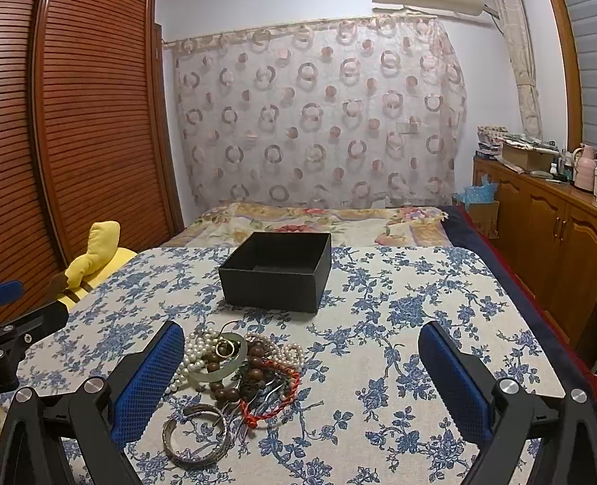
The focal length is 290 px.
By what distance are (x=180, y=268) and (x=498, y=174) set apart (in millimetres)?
1986

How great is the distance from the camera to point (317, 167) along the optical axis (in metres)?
2.187

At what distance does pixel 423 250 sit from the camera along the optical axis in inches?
18.82

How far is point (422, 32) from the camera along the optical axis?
5.280 ft

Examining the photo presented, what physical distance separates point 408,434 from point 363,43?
2300mm

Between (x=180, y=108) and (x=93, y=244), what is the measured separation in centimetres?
191.8

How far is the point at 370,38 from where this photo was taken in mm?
1718

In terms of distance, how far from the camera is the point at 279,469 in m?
0.170

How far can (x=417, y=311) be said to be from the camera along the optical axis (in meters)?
0.334

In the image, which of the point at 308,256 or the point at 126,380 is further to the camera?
the point at 308,256

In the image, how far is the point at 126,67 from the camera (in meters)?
0.966

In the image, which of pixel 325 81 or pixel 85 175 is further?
pixel 325 81

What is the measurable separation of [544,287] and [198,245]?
68.55 inches

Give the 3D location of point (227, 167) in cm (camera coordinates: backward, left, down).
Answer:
(-227.6, 58.8, -61.7)

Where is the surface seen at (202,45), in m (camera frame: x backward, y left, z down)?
(-1.871, 0.789, -1.619)

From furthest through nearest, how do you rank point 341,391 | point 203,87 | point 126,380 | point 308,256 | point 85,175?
point 203,87 → point 85,175 → point 308,256 → point 341,391 → point 126,380

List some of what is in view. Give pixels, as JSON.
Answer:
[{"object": "red cord bracelet", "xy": [277, 390]}, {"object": "silver bangle", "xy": [197, 437]}]

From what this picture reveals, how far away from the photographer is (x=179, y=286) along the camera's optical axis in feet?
1.435
